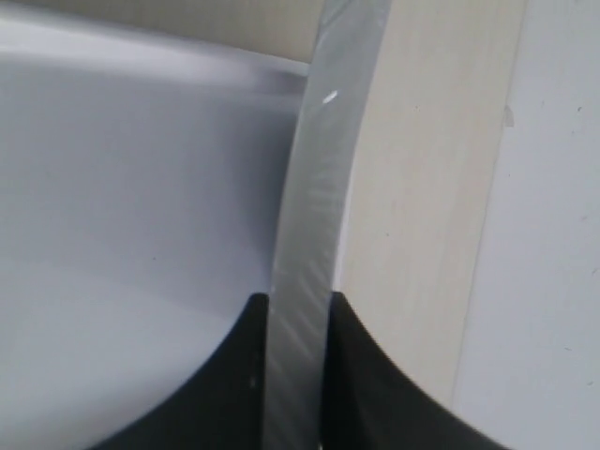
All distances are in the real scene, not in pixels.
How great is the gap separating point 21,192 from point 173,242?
0.07m

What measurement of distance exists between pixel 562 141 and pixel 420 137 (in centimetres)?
17.1

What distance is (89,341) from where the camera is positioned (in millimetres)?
214

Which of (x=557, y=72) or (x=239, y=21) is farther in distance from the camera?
(x=557, y=72)

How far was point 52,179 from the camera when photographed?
18.9 cm

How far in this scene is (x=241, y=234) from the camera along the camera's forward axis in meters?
0.26

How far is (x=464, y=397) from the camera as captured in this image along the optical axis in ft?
1.73

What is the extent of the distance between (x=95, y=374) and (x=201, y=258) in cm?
7.3

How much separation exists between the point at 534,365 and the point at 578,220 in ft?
0.50

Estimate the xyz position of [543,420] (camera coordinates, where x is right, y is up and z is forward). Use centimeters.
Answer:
(24.3, -21.3, 46.3)

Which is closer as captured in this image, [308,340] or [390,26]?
[308,340]

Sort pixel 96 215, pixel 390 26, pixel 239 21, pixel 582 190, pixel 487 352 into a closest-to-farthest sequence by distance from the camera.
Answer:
pixel 96 215 < pixel 239 21 < pixel 390 26 < pixel 582 190 < pixel 487 352

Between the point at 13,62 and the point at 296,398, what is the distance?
0.16m

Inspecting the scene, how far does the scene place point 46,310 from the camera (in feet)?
0.65

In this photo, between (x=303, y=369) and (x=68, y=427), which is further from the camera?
(x=68, y=427)

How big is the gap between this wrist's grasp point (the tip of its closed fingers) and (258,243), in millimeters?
154

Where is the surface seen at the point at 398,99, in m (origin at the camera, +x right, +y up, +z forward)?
(0.075, 0.079, 0.344)

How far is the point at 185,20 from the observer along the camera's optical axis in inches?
8.56

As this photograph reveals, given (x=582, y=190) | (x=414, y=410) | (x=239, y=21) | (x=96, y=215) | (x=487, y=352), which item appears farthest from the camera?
(x=487, y=352)

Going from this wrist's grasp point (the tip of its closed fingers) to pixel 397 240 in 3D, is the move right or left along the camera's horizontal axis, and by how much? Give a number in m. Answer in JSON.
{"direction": "right", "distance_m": 0.083}

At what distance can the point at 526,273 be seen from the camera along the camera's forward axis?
0.47 meters

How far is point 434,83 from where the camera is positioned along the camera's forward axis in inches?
14.64

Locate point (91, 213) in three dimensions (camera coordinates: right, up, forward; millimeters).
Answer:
(-90, -3, 202)

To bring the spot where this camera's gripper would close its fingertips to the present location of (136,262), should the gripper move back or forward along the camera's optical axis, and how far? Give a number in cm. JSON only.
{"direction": "forward", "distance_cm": 10.1}

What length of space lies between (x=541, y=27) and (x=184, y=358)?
1.473ft

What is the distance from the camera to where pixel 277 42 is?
0.841 feet

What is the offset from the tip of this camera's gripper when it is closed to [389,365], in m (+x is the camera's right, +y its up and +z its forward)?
(0.017, 0.003, -0.035)
